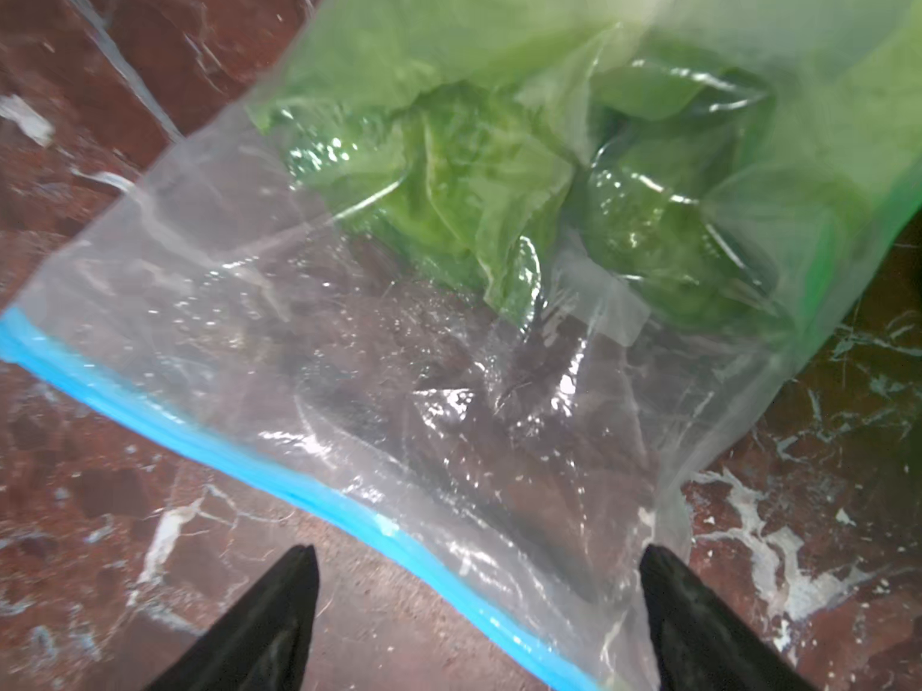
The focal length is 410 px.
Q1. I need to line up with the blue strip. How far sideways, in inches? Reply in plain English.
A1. From here, 8.8 inches to the left.

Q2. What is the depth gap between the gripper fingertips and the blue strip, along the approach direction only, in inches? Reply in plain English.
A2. About 4.2 inches, forward only.

